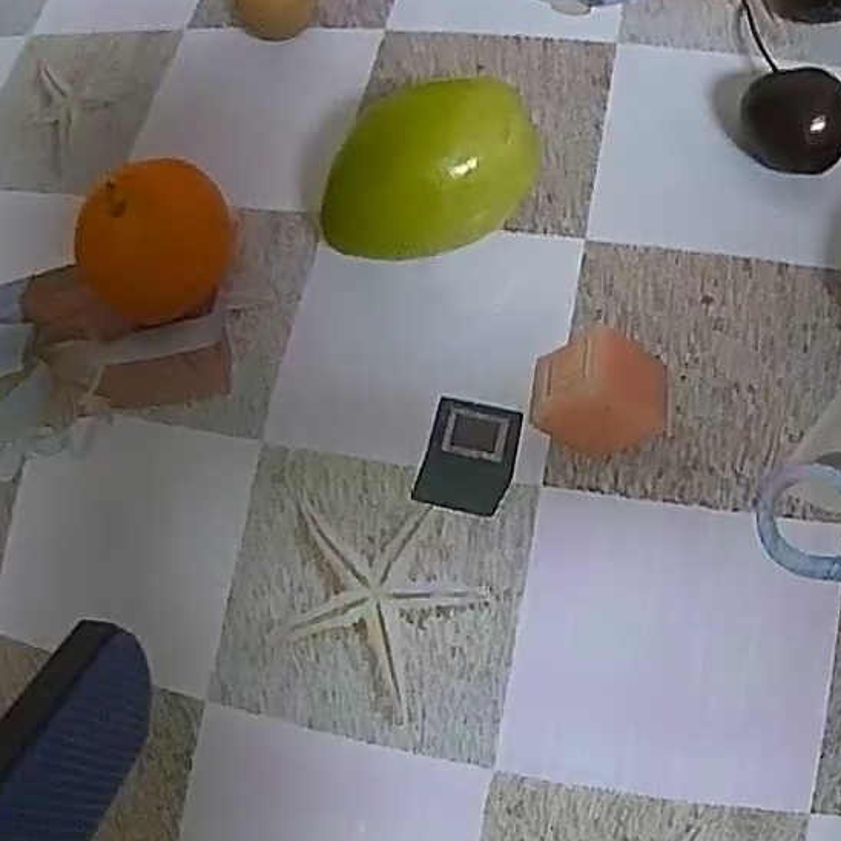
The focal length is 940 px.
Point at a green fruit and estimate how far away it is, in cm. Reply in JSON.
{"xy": [430, 168], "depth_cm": 19.9}
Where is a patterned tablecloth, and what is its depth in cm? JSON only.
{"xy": [671, 656], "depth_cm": 18.6}
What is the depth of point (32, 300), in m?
0.235
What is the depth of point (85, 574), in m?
0.205
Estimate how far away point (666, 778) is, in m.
0.177
